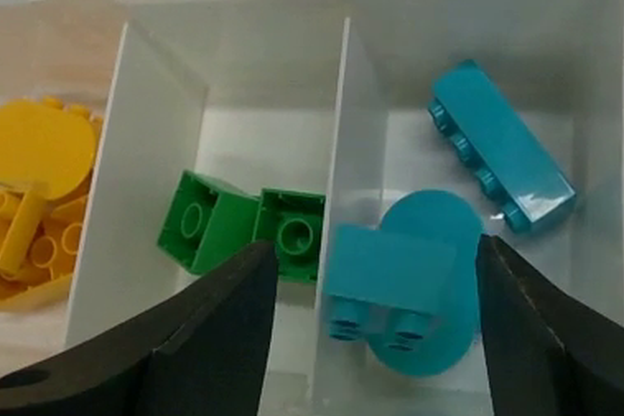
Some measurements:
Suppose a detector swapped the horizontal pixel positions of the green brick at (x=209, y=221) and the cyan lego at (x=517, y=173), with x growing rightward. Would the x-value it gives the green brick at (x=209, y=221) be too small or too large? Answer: too large
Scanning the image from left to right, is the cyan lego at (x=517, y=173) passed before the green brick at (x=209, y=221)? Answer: no
